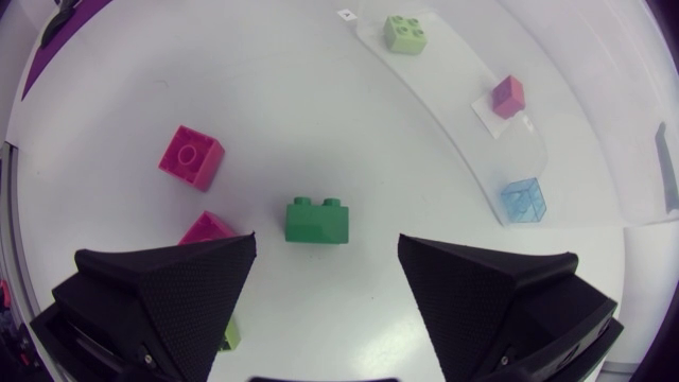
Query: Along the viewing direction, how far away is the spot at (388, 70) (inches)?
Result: 7.4 inches
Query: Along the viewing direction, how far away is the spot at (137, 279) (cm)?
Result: 3.5 centimetres
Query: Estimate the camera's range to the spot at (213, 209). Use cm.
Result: 14.4 centimetres
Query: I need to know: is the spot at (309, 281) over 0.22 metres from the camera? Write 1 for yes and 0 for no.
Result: 0
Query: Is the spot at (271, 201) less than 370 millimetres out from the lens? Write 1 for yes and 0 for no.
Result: 1
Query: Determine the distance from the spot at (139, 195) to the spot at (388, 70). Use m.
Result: 0.225 metres
